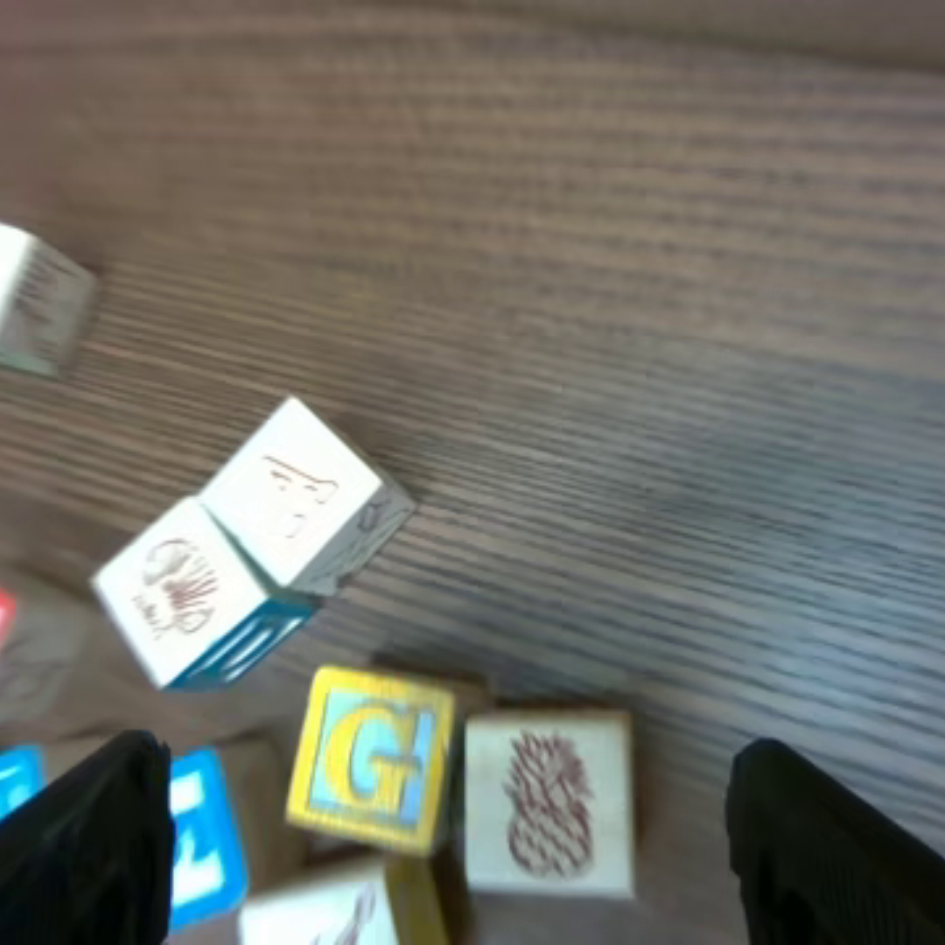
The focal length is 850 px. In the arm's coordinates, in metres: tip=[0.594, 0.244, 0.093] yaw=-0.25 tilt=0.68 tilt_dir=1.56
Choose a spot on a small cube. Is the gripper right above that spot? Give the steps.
Small cube: at (549, 804)
Spot straight below the gripper: (537, 737)
Error right in the image ~ 0.003 m
Error up in the image ~ -0.012 m
Image right, in the arm's axes = (cos(yaw), sin(yaw)) = (cos(-0.25), sin(-0.25)) = (0.969, -0.247)
Image up, in the arm's axes = (-sin(yaw), cos(yaw)) = (0.247, 0.969)
Move = error right * image right + error up * image up = 0.003 * (0.969, -0.247) + (-0.012) * (0.247, 0.969) = (0.000, -0.012) m
New position = tip + move = (0.594, 0.244) + (0.000, -0.012) = (0.594, 0.232) m
Length of the move = sqrt(0.000**2 + (-0.012)**2) = 0.012 m
Lined up (within 0.02 m)? 0.012 < 0.02, so yes
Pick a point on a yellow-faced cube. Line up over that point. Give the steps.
Yellow-faced cube: at (368, 783)
Spot straight below the gripper: (537, 737)
Error right in the image ~ -0.032 m
Error up in the image ~ -0.009 m
Image right, in the arm's axes = (cos(yaw), sin(yaw)) = (cos(-0.25), sin(-0.25)) = (0.969, -0.247)
Image up, in the arm's axes = (-sin(yaw), cos(yaw)) = (0.247, 0.969)
Move = error right * image right + error up * image up = -0.032 * (0.969, -0.247) + (-0.009) * (0.247, 0.969) = (-0.033, -0.001) m
New position = tip + move = (0.594, 0.244) + (-0.033, -0.001) = (0.561, 0.243) m
Length of the move = sqrt((-0.033)**2 + (-0.001)**2) = 0.033 m
Lined up to begin with (within 0.02 m)? 0.033 >= 0.02, so no
